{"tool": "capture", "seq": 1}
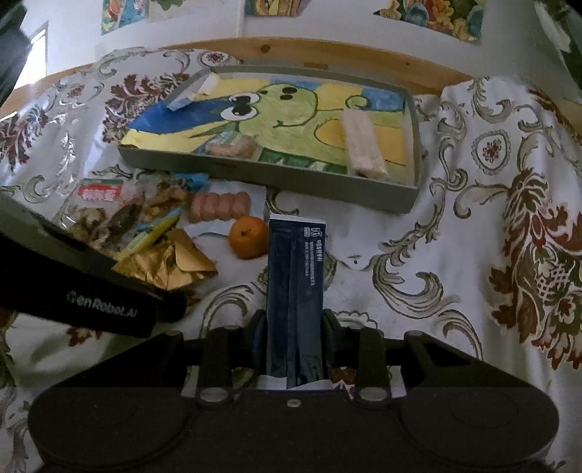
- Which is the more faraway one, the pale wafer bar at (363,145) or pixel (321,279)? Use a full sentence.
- Comparing how far the pale wafer bar at (363,145) and pixel (321,279) are from the camera, the farther is the pale wafer bar at (363,145).
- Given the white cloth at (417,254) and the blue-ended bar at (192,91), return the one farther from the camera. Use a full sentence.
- Looking at the white cloth at (417,254) and the blue-ended bar at (192,91), the one further back is the blue-ended bar.
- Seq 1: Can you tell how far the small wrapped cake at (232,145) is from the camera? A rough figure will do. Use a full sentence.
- The range from the camera to the small wrapped cake at (232,145) is 257 mm.
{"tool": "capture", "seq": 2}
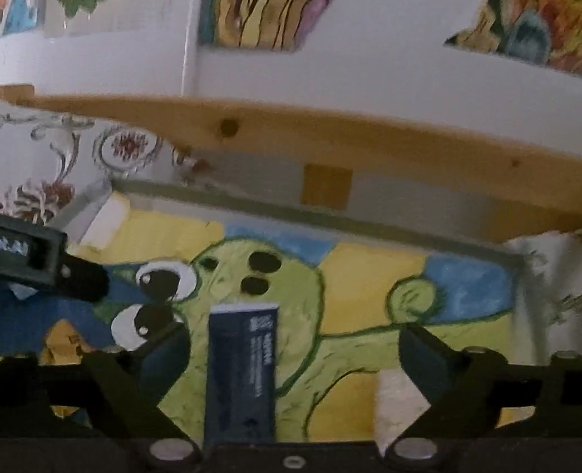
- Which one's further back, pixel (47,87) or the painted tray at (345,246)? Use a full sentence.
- Comparing the painted tray at (345,246) and pixel (47,87), the more distant object is pixel (47,87).
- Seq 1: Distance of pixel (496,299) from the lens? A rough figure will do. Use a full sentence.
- Seen from the camera, pixel (496,299) lies at a depth of 164 mm.
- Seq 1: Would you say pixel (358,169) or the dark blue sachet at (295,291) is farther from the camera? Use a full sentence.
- When pixel (358,169) and the dark blue sachet at (295,291) are compared by camera distance, the farther is pixel (358,169).
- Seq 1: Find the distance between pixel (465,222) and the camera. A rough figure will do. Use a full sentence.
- Seen from the camera, pixel (465,222) lies at a depth of 238 mm.
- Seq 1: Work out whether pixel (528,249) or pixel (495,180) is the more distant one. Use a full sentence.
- Between pixel (528,249) and pixel (495,180), the more distant from the lens is pixel (495,180).
